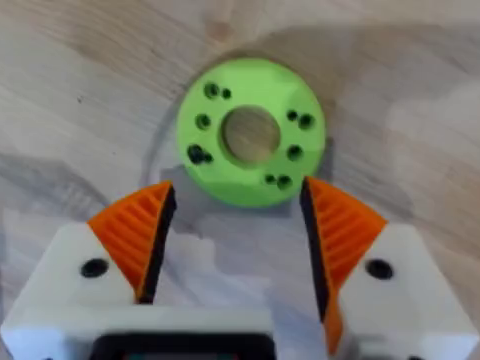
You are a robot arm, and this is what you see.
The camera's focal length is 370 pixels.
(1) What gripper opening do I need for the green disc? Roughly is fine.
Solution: Approximately 9 centimetres.
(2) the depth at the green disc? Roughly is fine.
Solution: That's 21 centimetres.
